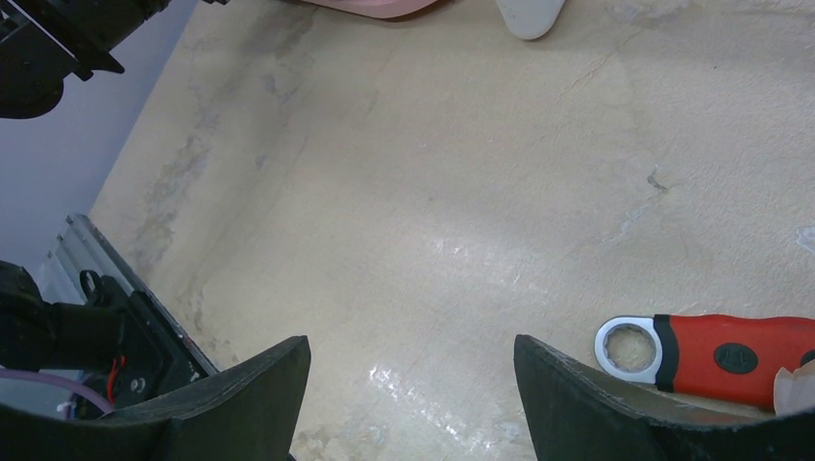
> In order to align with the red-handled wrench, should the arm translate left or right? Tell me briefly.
Right, that's it.
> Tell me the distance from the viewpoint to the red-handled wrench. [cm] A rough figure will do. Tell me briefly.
About 17 cm from the camera.
